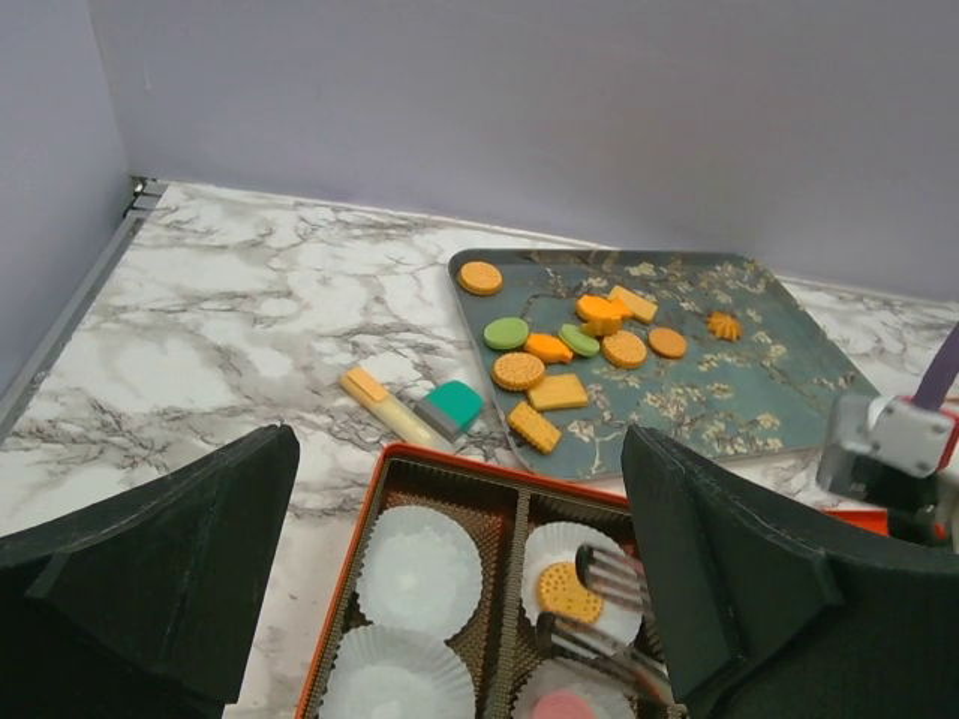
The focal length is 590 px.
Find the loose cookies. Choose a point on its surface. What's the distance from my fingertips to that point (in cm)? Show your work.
Where the fingertips would meet: at (457, 441), depth ≈ 14.9 cm
Loose cookies: at (520, 370), depth ≈ 54.6 cm
Forward = object depth − fingertip depth = 54.6 − 14.9 = 39.7 cm
Right of the fingertips ≈ 4.0 cm
Down from the fingertips ≈ -1.5 cm
Straight-line distance = √(forward² + right² + down²) = √(39.7² + 4.0² + (-1.5)²) = 39.9 cm
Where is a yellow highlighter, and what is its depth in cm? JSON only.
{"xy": [376, 396], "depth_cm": 50.1}
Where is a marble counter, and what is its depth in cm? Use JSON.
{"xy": [271, 315], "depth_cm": 55.7}
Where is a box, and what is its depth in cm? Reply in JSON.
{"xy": [466, 466], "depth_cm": 42.5}
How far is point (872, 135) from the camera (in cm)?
68.1
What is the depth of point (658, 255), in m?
0.76
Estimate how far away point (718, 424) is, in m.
0.58
